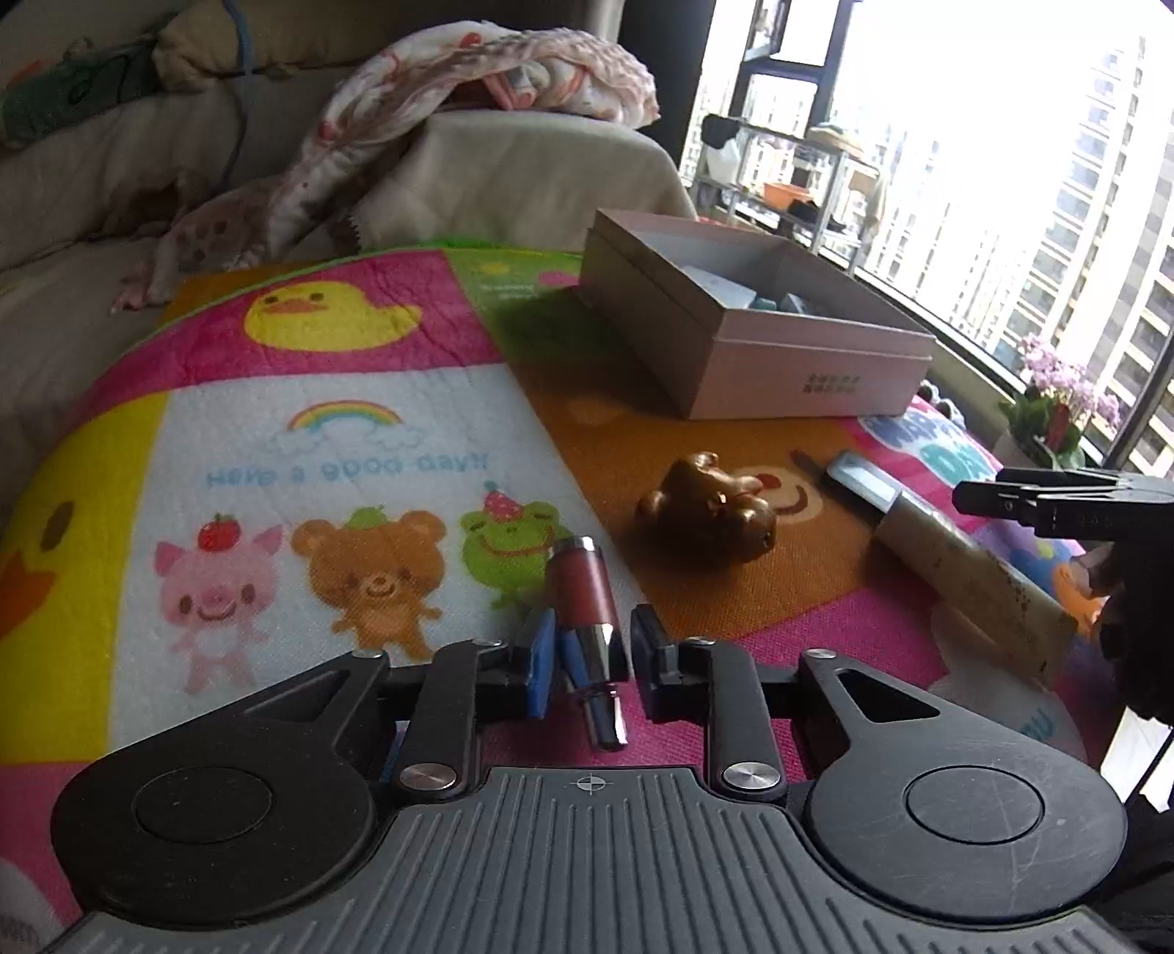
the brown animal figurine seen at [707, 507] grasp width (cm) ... 3
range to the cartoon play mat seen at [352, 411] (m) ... 0.25
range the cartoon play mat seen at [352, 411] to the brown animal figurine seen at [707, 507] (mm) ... 170
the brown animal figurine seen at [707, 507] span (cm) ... 5
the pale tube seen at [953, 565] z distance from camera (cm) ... 21
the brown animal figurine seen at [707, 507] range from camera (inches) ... 8
